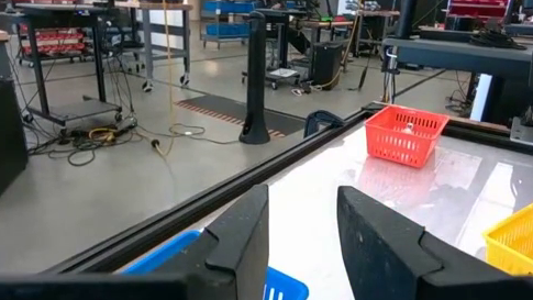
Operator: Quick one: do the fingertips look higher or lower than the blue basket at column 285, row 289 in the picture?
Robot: higher
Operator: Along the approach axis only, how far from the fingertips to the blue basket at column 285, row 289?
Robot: about 3.8 inches
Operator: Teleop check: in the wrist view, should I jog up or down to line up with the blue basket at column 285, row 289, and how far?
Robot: down 4.9 inches
